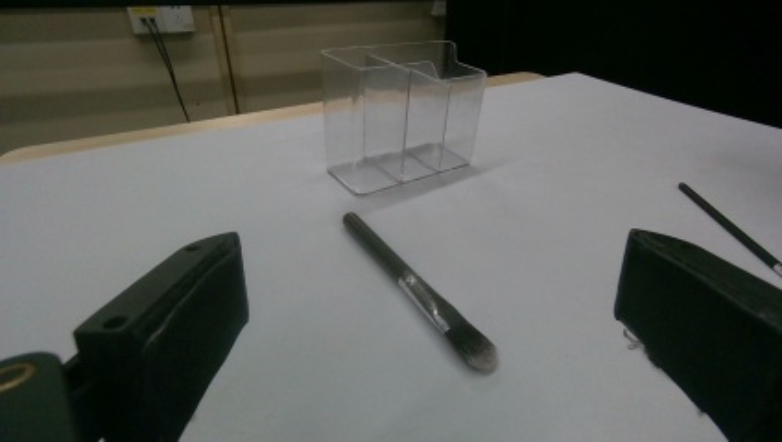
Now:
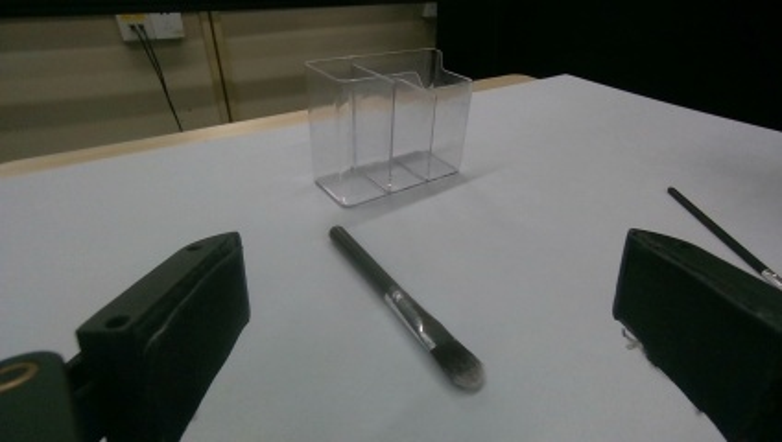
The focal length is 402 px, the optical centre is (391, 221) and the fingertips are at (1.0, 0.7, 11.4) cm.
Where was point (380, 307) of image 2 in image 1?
[394, 291]
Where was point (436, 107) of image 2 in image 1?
[449, 100]
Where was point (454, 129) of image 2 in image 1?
[466, 122]
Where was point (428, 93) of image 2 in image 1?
[442, 83]
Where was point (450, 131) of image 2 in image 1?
[463, 124]
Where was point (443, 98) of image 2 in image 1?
[456, 92]
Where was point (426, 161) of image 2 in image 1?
[438, 153]
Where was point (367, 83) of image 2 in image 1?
[383, 73]
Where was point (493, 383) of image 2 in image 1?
[506, 365]
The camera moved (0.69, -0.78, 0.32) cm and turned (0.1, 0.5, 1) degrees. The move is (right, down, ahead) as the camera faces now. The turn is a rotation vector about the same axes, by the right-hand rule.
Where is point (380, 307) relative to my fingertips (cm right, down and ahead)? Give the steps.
In image 1: (394, 291)
Lens distortion: small
With the camera's turn undone = (394, 291) rotated by (-0.1, -0.5, -1) degrees = (392, 292)
Parallax in y = 292 - 307 = -15 px
Pixels from centre = 292 - 221 = 71 px
Depth = (focal length * move down - pixels from centre * move ahead) / parallax = (402 * (-0.78) - 71 * 0.32) / (-15) = (-313.56 - 22.72) / (-15) = -336.28 / (-15) = 22.4 cm
Right of the camera = (x - centre x) * depth / focal length = (380 - 391) * 22.4 / 402 = -0.6 cm
Down from the camera = (y - centre y) * depth / focal length = (307 - 221) * 22.4 / 402 = 4.8 cm
Offset = (right, down, depth) - fingertips = (-0.6, 4.8, 22.4) - (1.0, 0.7, 11.4) = (-1.6, 4.1, 11.0) cm
Would closing now pinch that exact spot? no
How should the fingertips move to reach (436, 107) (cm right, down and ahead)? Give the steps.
In image 1: (449, 100)
Lens distortion: small
With the camera's turn undone = (449, 100) rotated by (-0.1, -0.5, -1) degrees = (443, 100)
Parallax in x = 443 - 436 = 7 px, too small to triangulate
Depth ≈ 31.9 cm
Right of the camera = (x - centre x) * depth / focal length = (436 - 391) * 31.9 / 402 = 3.6 cm
Down from the camera = (y - centre y) * depth / focal length = (107 - 221) * 31.9 / 402 = -9.0 cm
Offset = (right, down, depth) - fingertips = (3.6, -9.0, 31.9) - (1.0, 0.7, 11.4) = (2.6, -9.7, 20.5) cm
Would closing now pinch that exact spot? no
